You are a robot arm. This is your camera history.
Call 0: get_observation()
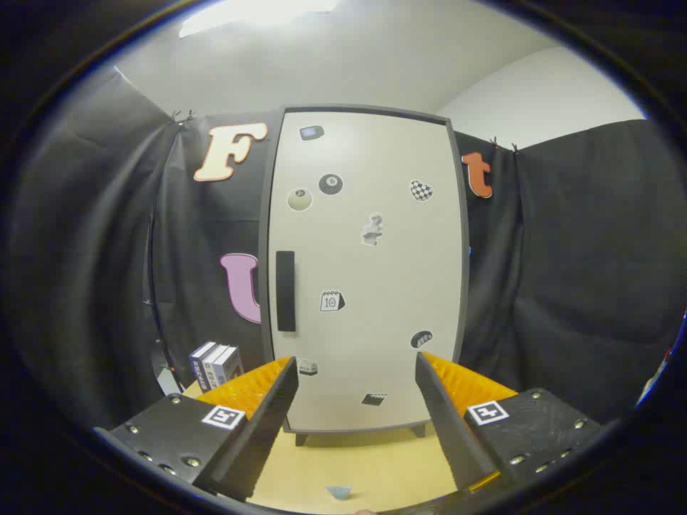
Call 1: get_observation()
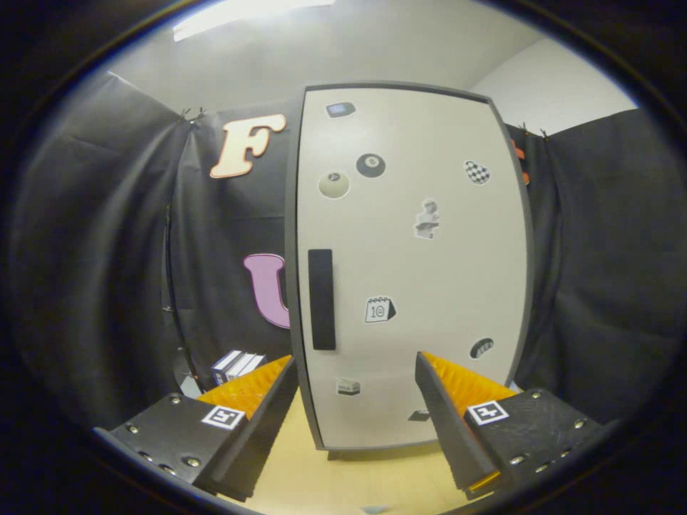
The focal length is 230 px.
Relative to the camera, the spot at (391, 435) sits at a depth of 31.9 cm.
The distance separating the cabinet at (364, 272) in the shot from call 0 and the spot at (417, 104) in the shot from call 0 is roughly 245.0 cm.
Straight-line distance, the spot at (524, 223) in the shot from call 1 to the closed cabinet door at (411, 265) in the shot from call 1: 20.5 cm.
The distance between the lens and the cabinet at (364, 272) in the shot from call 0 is 37.9 cm.
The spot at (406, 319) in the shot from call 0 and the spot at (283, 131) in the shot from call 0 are 46.3 cm apart.
